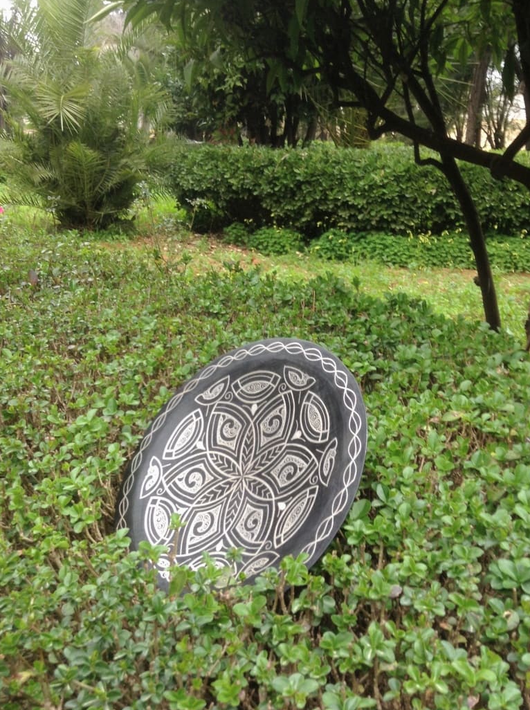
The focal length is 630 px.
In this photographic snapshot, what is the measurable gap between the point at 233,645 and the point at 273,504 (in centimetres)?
64

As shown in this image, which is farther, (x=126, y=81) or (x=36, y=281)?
(x=126, y=81)

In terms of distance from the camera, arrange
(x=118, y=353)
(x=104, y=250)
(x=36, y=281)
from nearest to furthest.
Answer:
(x=118, y=353), (x=36, y=281), (x=104, y=250)

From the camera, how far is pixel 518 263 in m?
8.06

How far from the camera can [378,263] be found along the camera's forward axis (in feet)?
25.8

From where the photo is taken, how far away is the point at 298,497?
1.76 metres

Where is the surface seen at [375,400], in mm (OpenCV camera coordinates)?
(368, 151, 2106)

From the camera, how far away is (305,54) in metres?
2.55

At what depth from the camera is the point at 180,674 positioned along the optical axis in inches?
45.8

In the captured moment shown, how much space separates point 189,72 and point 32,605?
6.32 ft

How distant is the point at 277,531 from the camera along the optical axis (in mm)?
1733

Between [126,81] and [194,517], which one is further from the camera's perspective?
[126,81]

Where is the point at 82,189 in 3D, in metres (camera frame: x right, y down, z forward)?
(-2.13, -1.94, 7.32)

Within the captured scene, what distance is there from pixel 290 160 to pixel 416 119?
7.62 m

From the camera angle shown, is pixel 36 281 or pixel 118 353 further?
pixel 36 281

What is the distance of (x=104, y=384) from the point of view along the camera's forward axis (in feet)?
8.39

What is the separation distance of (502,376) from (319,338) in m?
0.79

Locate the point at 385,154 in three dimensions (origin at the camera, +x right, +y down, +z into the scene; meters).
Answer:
(1.63, -2.71, 8.55)

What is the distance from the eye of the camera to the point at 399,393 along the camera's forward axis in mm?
2243

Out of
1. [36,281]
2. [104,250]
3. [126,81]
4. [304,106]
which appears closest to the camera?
[36,281]

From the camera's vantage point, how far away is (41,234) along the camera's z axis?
5489mm

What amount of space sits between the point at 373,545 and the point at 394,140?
59.1ft

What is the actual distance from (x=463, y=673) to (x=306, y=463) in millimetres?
815
